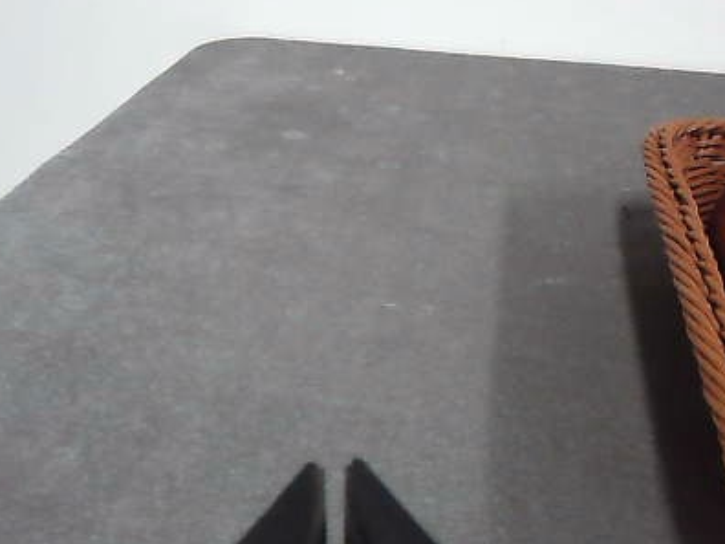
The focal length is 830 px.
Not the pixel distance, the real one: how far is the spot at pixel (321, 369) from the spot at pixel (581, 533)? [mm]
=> 118 millimetres
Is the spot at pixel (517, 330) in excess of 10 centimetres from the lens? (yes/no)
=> yes
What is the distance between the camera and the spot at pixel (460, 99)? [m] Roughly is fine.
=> 0.63 metres
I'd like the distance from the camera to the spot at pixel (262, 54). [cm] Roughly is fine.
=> 73 centimetres
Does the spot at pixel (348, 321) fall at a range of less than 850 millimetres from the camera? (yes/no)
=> yes
